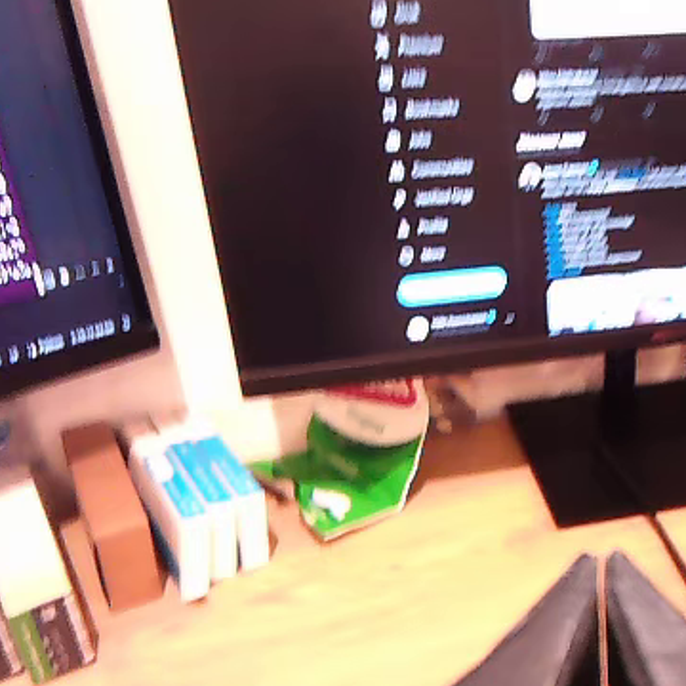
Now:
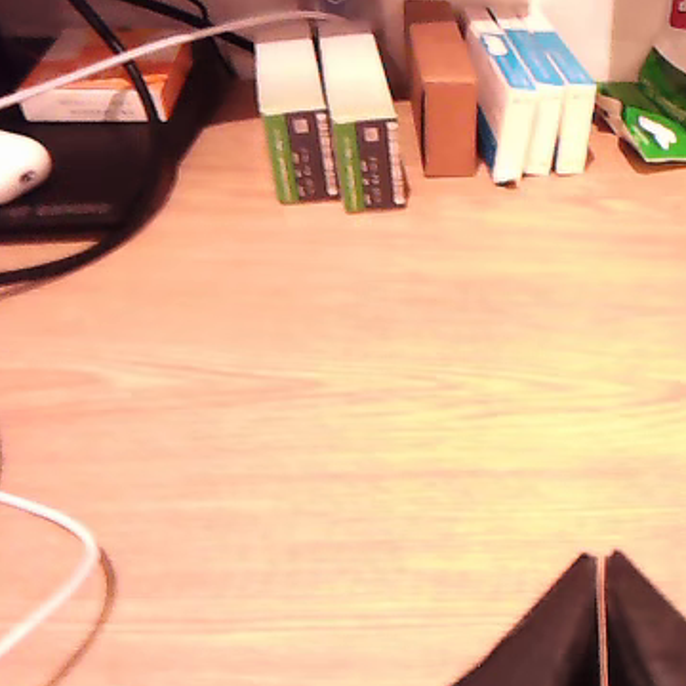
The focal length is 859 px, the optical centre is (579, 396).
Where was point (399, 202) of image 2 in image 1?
[88, 660]
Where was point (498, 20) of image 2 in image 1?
[160, 430]
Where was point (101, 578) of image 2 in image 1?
out of view
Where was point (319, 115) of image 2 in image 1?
out of view
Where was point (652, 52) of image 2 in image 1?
[315, 415]
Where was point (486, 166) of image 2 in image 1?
[173, 581]
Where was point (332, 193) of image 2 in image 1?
[16, 670]
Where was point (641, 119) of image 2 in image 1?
[315, 493]
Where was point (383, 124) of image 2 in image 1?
[60, 602]
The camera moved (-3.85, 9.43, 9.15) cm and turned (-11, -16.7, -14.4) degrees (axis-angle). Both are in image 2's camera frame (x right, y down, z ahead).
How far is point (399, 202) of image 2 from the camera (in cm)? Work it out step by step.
In image 1: (88, 660)
Lens distortion: small
Without the rotation = (88, 660) rotated by (11, 16.7, 14.4) degrees = (364, 386)
Shift in y = 386 - 202 = 184 px
Pixels from centre = 386 - 396 = -10 px
Depth = (focal length · move down - pixels from centre · move ahead) / shift = (859 · 9.43 - (-10) · 9.15) / 184 = (8100.37 - (-91.5)) / 184 = 8191.87 / 184 = 44.5 cm
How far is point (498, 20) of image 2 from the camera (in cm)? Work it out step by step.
In image 1: (160, 430)
Lens distortion: small
Without the rotation = (160, 430) rotated by (11, 16.7, 14.4) degrees = (456, 200)
Shift in y = 200 - 20 = 180 px
Pixels from centre = 200 - 396 = -196 px
Depth = (focal length · move down - pixels from centre · move ahead) / shift = (859 · 9.43 - (-196) · 9.15) / 180 = (8100.37 - (-1793.4)) / 180 = 9893.77 / 180 = 55.0 cm
